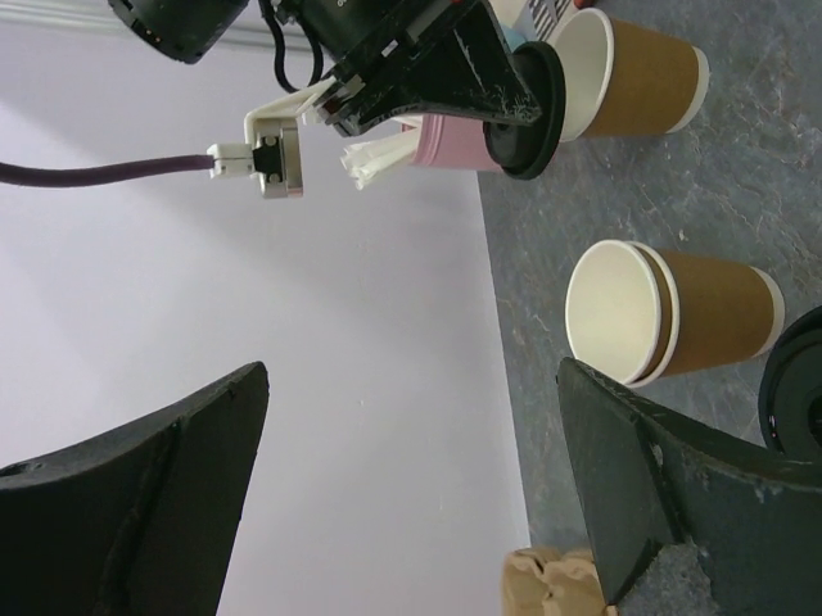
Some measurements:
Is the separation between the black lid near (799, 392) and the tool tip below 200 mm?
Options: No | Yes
Yes

